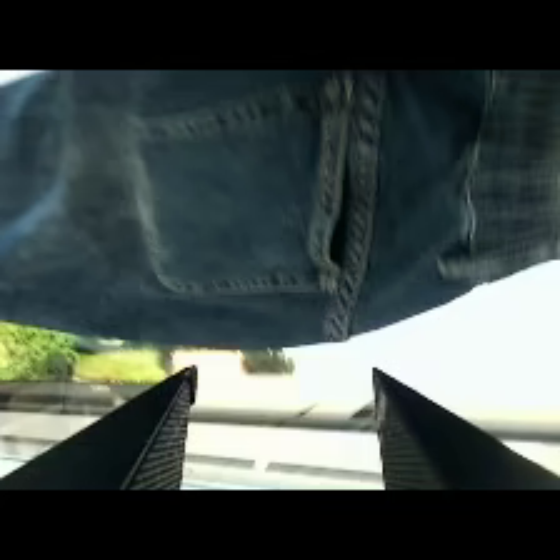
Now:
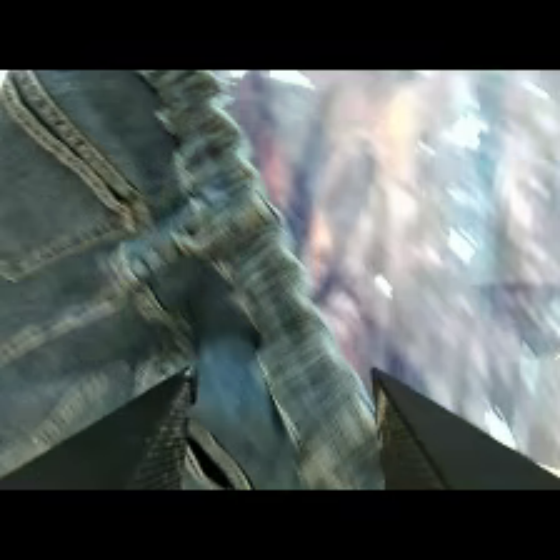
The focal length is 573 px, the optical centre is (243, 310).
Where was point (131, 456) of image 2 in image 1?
on the gripper
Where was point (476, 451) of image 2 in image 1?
on the gripper
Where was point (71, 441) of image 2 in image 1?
on the gripper
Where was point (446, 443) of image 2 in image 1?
on the gripper
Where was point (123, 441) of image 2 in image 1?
on the gripper
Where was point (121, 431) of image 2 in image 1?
on the gripper
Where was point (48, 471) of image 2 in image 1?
on the gripper
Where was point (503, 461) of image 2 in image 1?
on the gripper
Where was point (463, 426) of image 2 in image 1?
on the gripper
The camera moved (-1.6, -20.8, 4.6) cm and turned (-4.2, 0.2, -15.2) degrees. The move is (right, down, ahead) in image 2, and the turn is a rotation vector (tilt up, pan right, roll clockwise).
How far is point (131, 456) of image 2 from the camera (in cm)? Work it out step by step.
In image 1: it moves with the camera, so can't triangulate
Estimated depth ≈ 12.3 cm
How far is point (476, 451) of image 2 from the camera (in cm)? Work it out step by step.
In image 1: it moves with the camera, so can't triangulate
Estimated depth ≈ 11.9 cm
